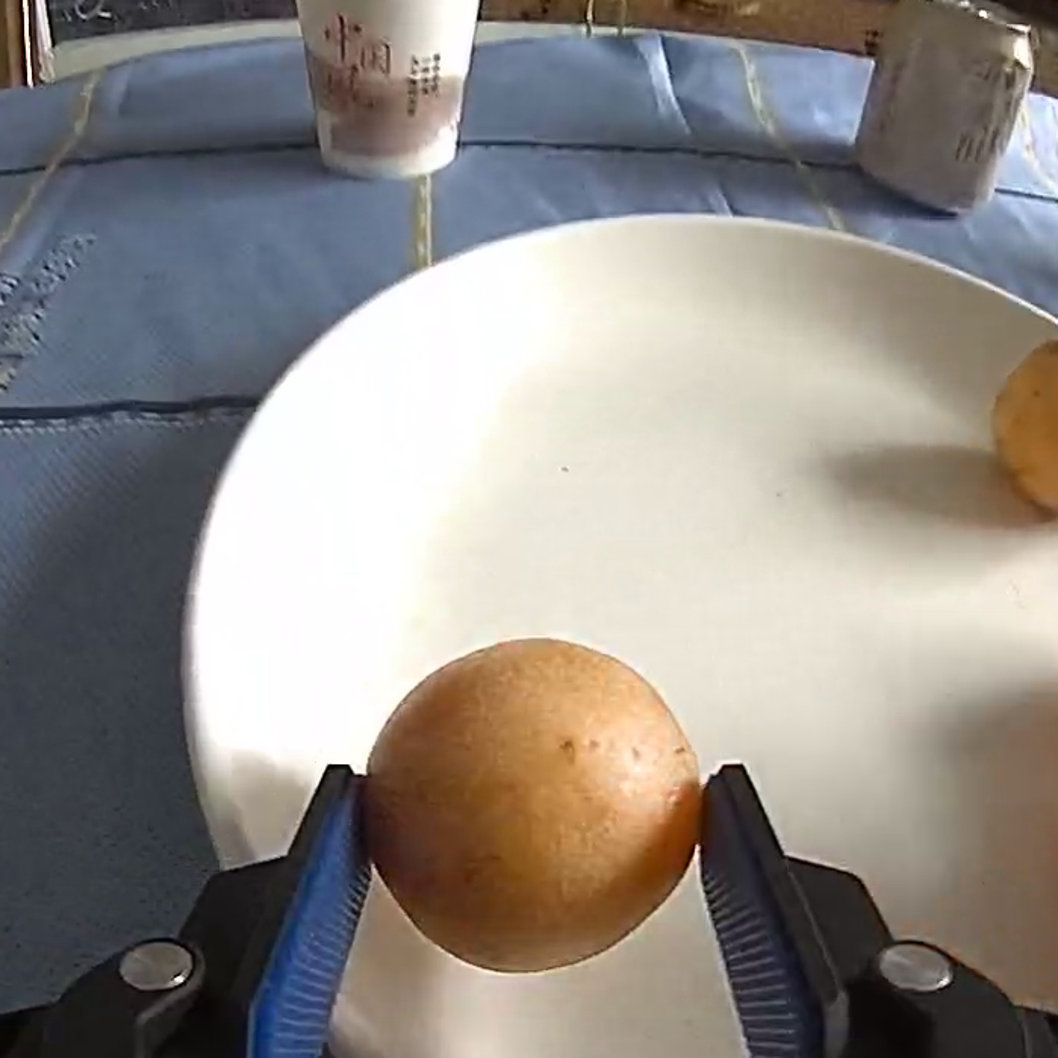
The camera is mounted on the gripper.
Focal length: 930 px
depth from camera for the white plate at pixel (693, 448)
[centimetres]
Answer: 22 cm
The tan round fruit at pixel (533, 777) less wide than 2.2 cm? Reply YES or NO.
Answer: NO
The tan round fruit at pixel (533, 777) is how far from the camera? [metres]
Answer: 0.10 m
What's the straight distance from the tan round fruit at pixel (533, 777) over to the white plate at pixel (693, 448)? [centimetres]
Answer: 14 cm
